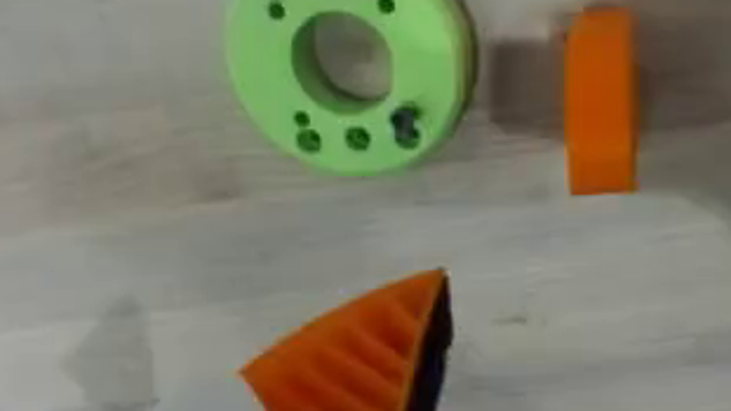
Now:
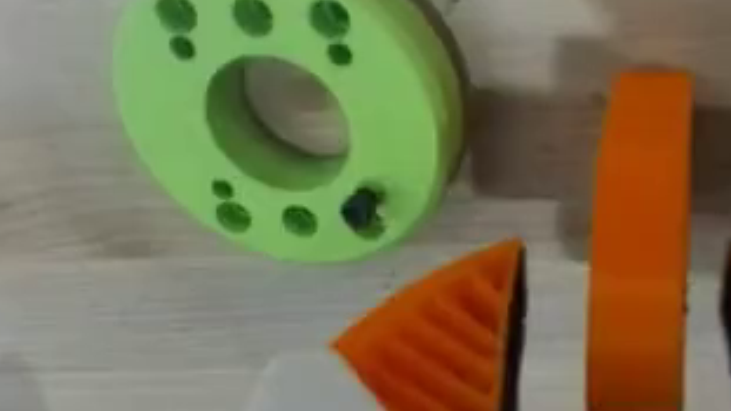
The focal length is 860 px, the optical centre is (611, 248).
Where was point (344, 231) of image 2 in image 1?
[390, 143]
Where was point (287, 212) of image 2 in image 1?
[348, 132]
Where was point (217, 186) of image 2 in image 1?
[297, 117]
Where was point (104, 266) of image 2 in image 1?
[203, 208]
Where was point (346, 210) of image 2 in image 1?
[392, 120]
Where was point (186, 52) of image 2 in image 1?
[278, 14]
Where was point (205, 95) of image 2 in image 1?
[291, 44]
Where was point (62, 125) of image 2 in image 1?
[178, 93]
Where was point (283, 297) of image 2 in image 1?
[341, 221]
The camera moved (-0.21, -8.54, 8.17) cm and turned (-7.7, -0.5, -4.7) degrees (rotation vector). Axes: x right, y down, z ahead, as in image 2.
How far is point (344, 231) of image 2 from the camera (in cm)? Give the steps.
Same point in image 1: (390, 143)
Lens distortion: small
Without the rotation = (390, 143) rotated by (7.7, 0.5, 4.7) degrees = (406, 5)
Disparity in y = 5 - 231 = -226 px
Pixels from centre = 5 - 248 = -243 px
Depth = (focal length · move down - pixels from centre · move ahead) / disparity = (860 · (-8.54) - (-243) · 8.17) / (-226) = (-7344.4 - (-1985.31)) / (-226) = -5359.09 / (-226) = 23.7 cm
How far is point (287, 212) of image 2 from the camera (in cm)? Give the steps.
Same point in image 1: (348, 132)
Lens distortion: small
Without the rotation = (348, 132) rotated by (7.7, 0.5, 4.7) degrees = (364, -10)
Disparity in y = -10 - 212 = -222 px
Pixels from centre = -10 - 248 = -258 px
Depth = (focal length · move down - pixels from centre · move ahead) / disparity = (860 · (-8.54) - (-258) · 8.17) / (-222) = (-7344.4 - (-2107.86)) / (-222) = -5236.54 / (-222) = 23.6 cm
